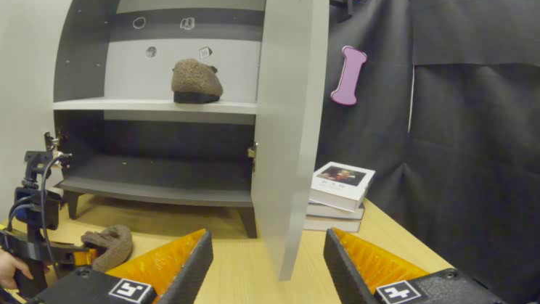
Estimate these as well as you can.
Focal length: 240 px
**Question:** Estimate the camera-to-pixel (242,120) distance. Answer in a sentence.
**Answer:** From the viewpoint of this photo, pixel (242,120) is 66.6 cm away.

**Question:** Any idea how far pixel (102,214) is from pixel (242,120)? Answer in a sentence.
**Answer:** A string stretched from pixel (102,214) to pixel (242,120) would measure 49.7 cm.

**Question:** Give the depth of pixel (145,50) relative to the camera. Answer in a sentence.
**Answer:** Pixel (145,50) has a depth from the camera of 57.4 cm.

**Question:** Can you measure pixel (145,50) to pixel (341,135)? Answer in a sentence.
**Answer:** The 3D distance between pixel (145,50) and pixel (341,135) comes to 86.1 cm.

